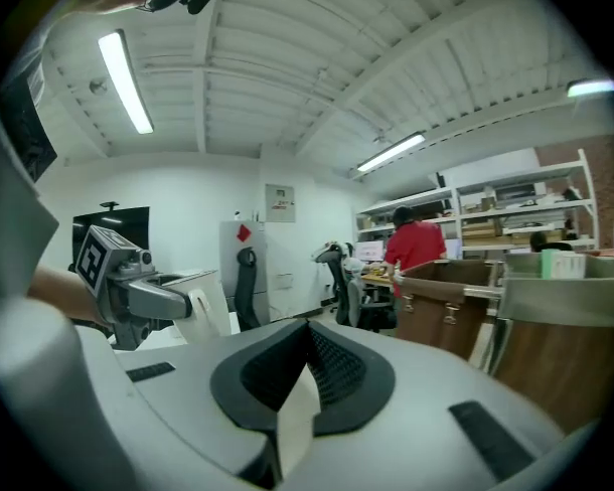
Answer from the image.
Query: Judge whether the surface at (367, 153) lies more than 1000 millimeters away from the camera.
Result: Yes.
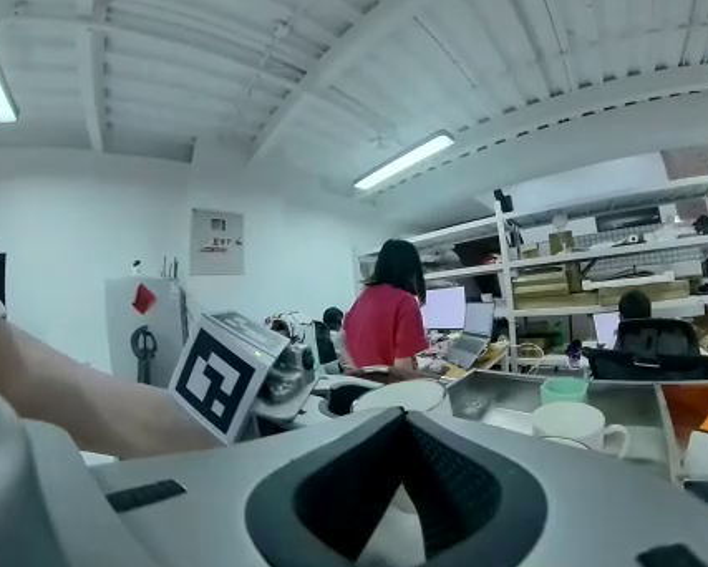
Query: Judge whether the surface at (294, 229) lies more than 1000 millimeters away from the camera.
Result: Yes.
